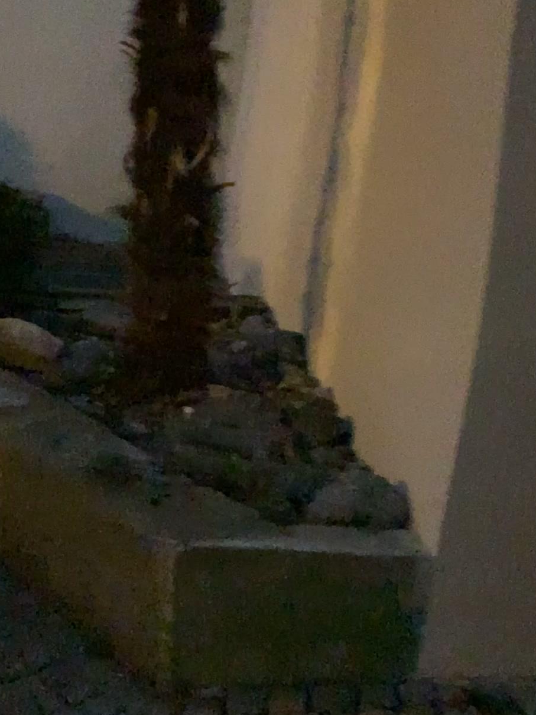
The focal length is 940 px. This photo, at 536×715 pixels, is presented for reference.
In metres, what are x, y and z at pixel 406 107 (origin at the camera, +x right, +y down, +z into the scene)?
(0.41, -0.74, 2.74)

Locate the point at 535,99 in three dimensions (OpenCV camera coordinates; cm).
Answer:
(54, -52, 185)

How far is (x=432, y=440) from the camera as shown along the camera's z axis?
2353 mm

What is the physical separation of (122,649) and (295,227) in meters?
2.53

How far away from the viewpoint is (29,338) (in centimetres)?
338

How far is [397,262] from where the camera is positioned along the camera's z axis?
8.82ft

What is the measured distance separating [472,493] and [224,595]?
0.60 m

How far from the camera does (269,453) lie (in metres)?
2.65

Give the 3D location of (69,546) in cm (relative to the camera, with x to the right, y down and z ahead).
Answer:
(-53, 50, 258)

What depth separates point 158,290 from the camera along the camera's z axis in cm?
307

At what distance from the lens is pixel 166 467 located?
255 cm

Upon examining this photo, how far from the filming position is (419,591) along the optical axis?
2.17 meters

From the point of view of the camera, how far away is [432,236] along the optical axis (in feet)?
7.93

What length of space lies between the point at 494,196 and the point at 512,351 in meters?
0.34

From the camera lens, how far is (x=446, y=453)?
223cm

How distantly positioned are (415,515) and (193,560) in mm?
566

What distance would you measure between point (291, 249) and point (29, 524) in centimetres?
214
